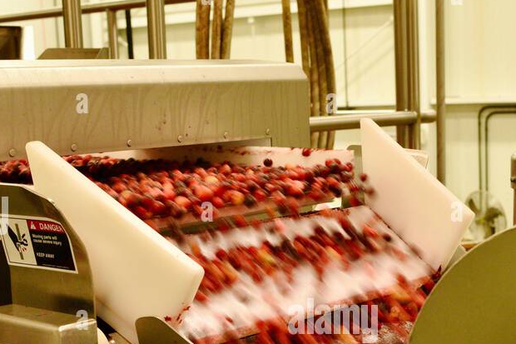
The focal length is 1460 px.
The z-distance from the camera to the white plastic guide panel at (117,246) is 1.66 meters.
